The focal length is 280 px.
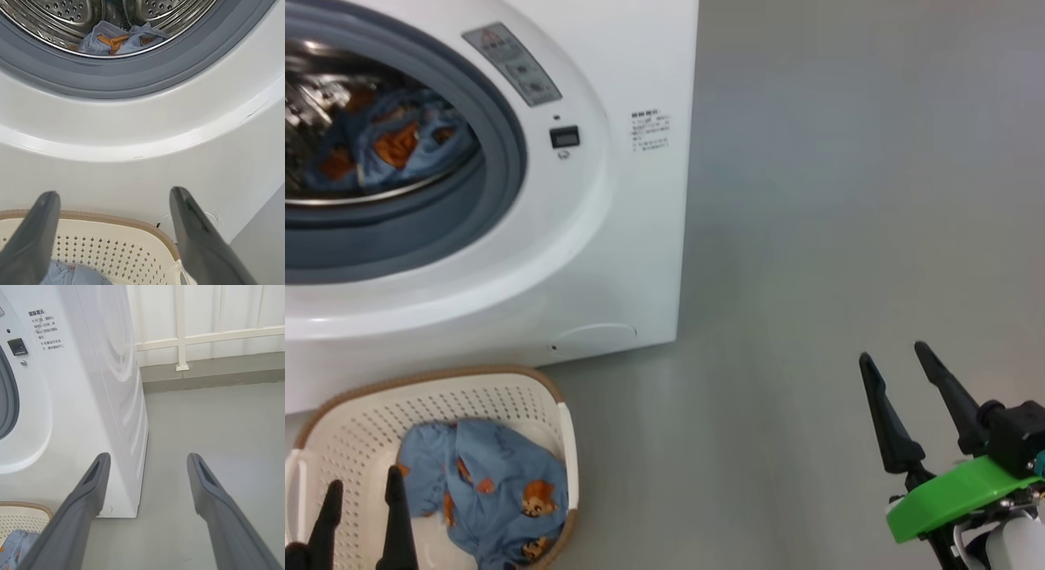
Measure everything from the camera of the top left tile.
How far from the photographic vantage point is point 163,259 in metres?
0.371

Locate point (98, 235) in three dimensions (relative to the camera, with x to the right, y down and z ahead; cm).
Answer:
(-6.3, 13.4, 39.2)

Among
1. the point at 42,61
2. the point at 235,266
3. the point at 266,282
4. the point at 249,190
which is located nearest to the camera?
the point at 235,266

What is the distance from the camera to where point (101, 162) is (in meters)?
0.340

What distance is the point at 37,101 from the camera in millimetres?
293

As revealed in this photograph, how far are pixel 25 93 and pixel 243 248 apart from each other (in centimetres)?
47.7

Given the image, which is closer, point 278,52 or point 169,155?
point 278,52

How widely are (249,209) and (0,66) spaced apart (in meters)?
0.393

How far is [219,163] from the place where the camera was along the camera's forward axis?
1.183 feet

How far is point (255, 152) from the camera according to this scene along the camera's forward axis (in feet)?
1.152

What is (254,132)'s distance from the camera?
32.7cm

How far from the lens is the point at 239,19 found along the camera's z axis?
0.841 ft

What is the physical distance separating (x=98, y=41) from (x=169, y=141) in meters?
0.168

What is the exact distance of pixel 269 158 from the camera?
361mm

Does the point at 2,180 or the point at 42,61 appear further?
the point at 2,180

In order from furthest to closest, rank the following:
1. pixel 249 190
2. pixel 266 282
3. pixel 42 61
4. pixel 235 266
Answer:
pixel 266 282 → pixel 249 190 → pixel 42 61 → pixel 235 266

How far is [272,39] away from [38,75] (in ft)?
0.750

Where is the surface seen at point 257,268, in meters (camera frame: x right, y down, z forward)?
(0.208, 0.229, 0.513)

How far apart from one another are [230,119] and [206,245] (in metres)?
0.260

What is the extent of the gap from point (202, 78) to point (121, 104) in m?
0.089

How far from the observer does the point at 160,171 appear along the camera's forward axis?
36.1 centimetres

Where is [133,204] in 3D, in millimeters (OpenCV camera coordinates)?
(-13, 92, 407)
